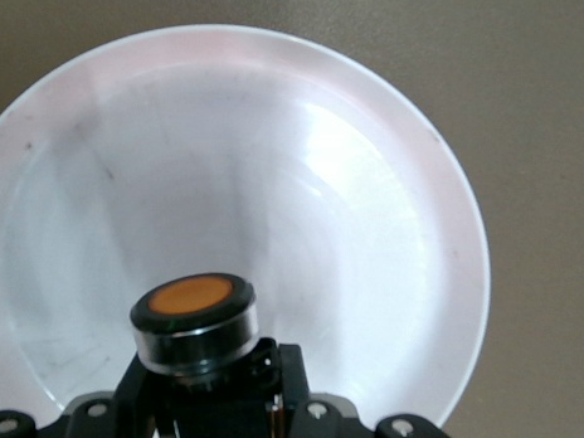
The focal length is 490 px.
<question>Distance of the surface at (393, 410) relative to the pale pink plate at pixel (228, 144)? Report lengths in meters. Leave out the unit. If something is missing from the image, reply "absent".</question>
<answer>0.116</answer>
<question>Checking: how far is the surface at (349, 308) from the surface at (556, 30)? Report lengths in meters. Leave out the unit.</question>
<answer>0.119</answer>
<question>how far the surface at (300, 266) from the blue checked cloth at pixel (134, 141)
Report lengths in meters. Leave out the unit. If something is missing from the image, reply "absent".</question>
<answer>absent</answer>
<question>Along the viewing direction, how far away is the surface at (376, 298)? Report lengths in meters. Leave out the unit.</question>
<answer>0.180</answer>
